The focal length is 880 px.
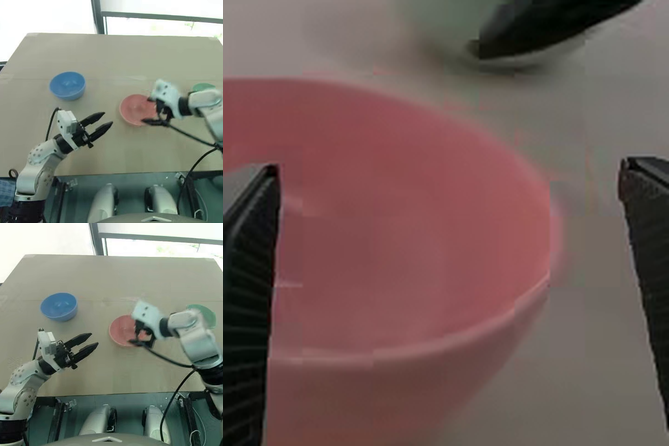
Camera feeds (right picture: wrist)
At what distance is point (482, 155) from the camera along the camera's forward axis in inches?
10.43

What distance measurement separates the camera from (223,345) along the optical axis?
0.071 m

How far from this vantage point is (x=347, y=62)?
17.66 inches

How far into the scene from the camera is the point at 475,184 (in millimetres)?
268

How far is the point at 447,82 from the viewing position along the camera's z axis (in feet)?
1.467

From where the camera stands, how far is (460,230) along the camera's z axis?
0.271m

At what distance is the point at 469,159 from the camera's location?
0.269 m
